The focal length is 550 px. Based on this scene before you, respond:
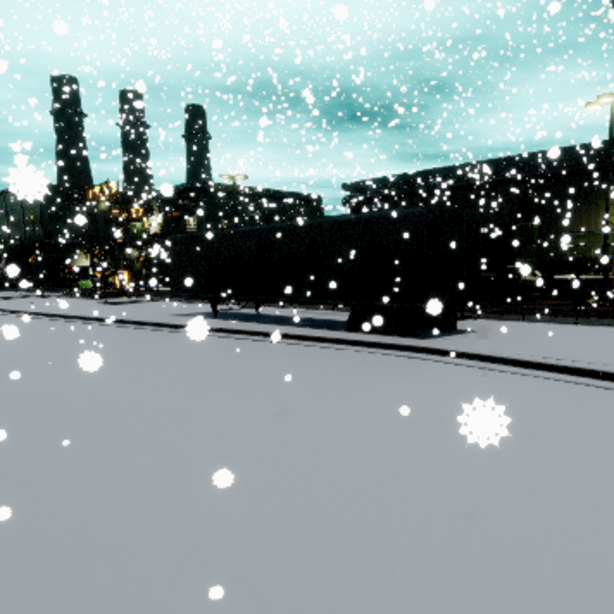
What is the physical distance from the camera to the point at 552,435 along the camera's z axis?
700 cm

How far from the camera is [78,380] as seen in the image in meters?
12.6

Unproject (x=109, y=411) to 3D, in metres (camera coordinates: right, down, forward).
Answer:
(-3.29, 1.83, 9.60)

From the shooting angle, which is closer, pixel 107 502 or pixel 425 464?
pixel 107 502

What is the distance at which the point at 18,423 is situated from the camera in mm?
9058

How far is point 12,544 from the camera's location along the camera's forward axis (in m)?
4.84

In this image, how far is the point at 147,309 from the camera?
104ft

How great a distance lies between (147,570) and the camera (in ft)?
13.9

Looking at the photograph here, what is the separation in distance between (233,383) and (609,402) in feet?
23.4

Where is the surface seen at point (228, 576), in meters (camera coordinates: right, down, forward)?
(-0.58, 2.04, 4.03)

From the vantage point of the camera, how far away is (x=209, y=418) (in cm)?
880

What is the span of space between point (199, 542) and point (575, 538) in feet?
10.4

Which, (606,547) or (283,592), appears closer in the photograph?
(283,592)

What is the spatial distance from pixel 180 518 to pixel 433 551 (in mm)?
2385

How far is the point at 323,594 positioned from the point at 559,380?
827 cm

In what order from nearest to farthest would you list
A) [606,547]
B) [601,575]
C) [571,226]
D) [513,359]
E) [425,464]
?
[601,575] → [606,547] → [425,464] → [513,359] → [571,226]

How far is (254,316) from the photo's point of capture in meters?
25.1

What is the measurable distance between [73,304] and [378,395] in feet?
110

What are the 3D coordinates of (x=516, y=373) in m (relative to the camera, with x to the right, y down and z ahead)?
(4.47, 1.45, 11.21)

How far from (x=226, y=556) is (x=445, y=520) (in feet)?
6.33

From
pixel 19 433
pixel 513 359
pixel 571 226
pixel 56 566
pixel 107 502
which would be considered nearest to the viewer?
pixel 56 566

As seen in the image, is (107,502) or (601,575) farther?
(107,502)

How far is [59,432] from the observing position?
27.7 feet
